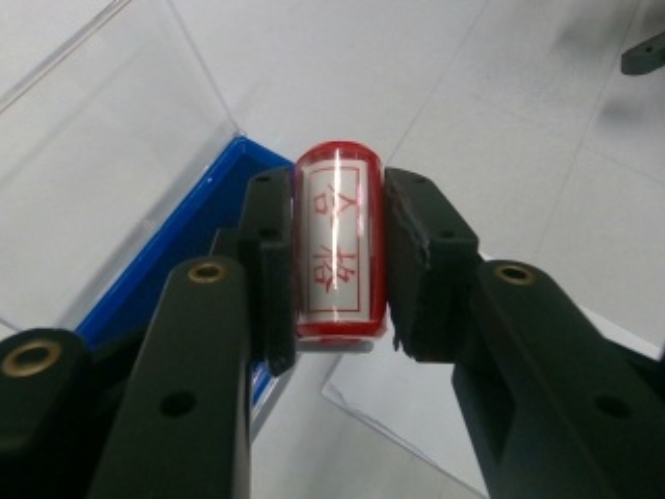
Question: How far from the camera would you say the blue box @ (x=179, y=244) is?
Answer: About 21 cm.

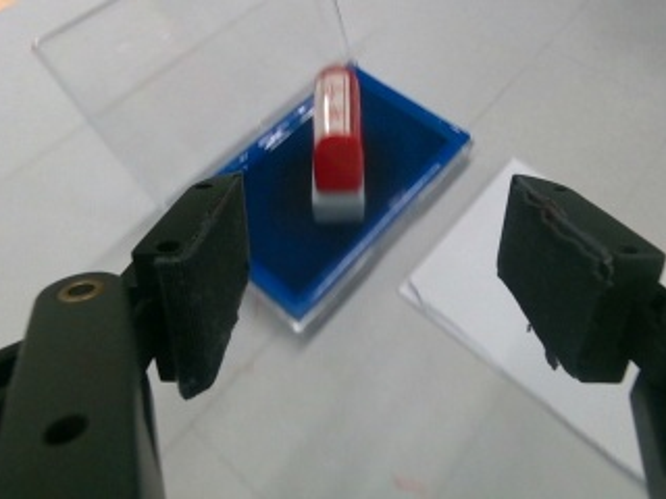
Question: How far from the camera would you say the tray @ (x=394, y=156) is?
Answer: About 23 cm.

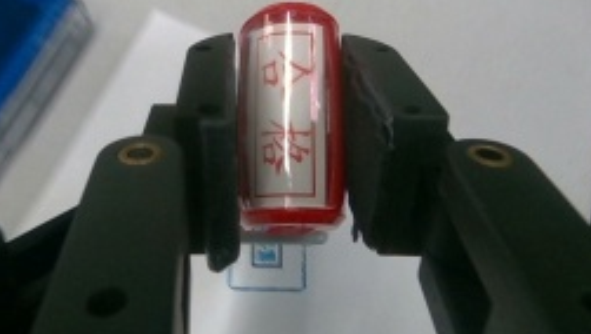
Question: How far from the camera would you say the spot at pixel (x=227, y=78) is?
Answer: About 10 cm.

